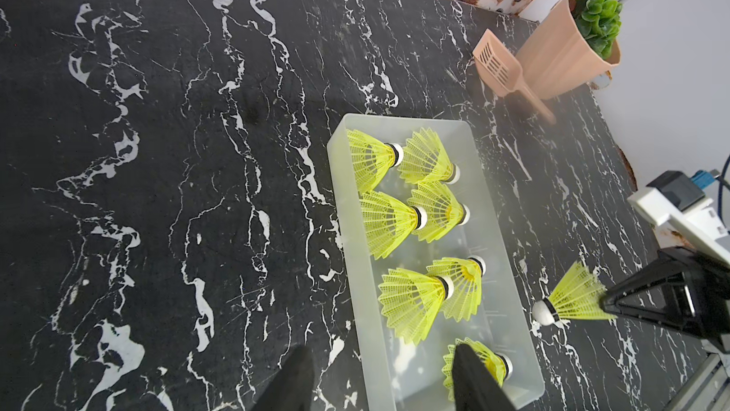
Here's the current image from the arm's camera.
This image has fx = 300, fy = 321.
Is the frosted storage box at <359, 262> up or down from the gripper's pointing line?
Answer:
down
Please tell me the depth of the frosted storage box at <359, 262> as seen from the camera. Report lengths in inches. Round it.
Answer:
11
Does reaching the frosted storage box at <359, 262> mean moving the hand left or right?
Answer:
left
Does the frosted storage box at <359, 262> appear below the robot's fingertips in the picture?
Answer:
no
